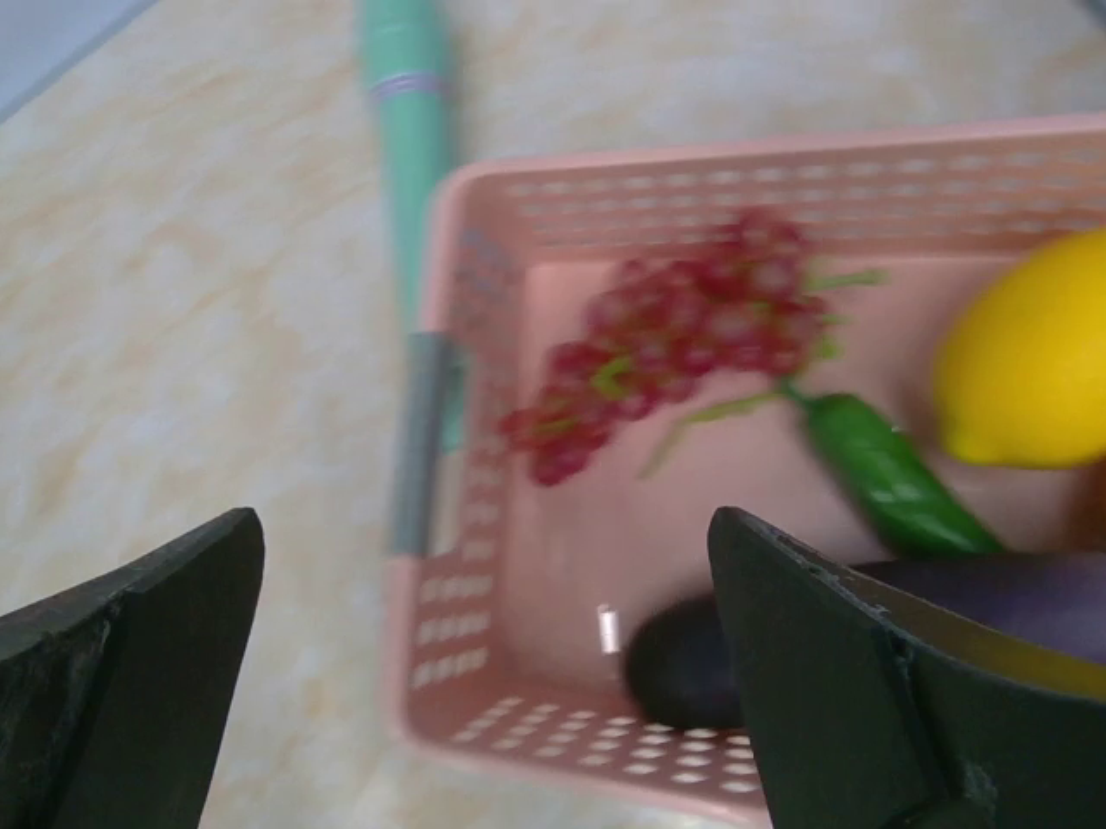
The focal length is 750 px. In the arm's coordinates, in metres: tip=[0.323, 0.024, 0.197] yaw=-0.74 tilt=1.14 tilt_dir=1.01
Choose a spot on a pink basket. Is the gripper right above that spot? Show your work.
Pink basket: at (923, 202)
Spot straight below the gripper: (640, 562)
Error right in the picture ≈ 0.112 m
Error up in the picture ≈ 0.121 m
Picture right, in the arm's axes = (cos(yaw), sin(yaw)) = (cos(-0.74), sin(-0.74)) = (0.738, -0.674)
Picture up, in the arm's axes = (-sin(yaw), cos(yaw)) = (0.674, 0.738)
Move = error right × picture right + error up × picture up = 0.112 × (0.738, -0.674) + 0.121 × (0.674, 0.738) = (0.164, 0.014) m
New position = tip + move = (0.323, 0.024) + (0.164, 0.014) = (0.487, 0.038) m
Distance to move = √(0.164² + 0.014²) = 0.165 m
Lined up (within 0.02 m)? 0.165 ≥ 0.02, so no
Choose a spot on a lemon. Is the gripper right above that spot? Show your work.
Lemon: at (1072, 358)
Spot straight below the gripper: (640, 562)
Error right in the picture ≈ 0.141 m
Error up in the picture ≈ 0.054 m
Picture right, in the arm's axes = (cos(yaw), sin(yaw)) = (cos(-0.74), sin(-0.74)) = (0.738, -0.674)
Picture up, in the arm's axes = (-sin(yaw), cos(yaw)) = (0.674, 0.738)
Move = error right × picture right + error up × picture up = 0.141 × (0.738, -0.674) + 0.054 × (0.674, 0.738) = (0.140, -0.055) m
New position = tip + move = (0.323, 0.024) + (0.140, -0.055) = (0.463, -0.031) m
Distance to move = √(0.140² + (-0.055)²) = 0.150 m
Lined up (within 0.02 m)? 0.150 ≥ 0.02, so no
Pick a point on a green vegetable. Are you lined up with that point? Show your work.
Green vegetable: at (915, 513)
Spot straight below the gripper: (640, 562)
Error right in the picture ≈ 0.100 m
Error up in the picture ≈ 0.014 m
Picture right, in the arm's axes = (cos(yaw), sin(yaw)) = (cos(-0.74), sin(-0.74)) = (0.738, -0.674)
Picture up, in the arm's axes = (-sin(yaw), cos(yaw)) = (0.674, 0.738)
Move = error right × picture right + error up × picture up = 0.100 × (0.738, -0.674) + 0.014 × (0.674, 0.738) = (0.083, -0.057) m
New position = tip + move = (0.323, 0.024) + (0.083, -0.057) = (0.406, -0.033) m
Distance to move = √(0.083² + (-0.057)²) = 0.101 m
Lined up (within 0.02 m)? 0.101 ≥ 0.02, so no
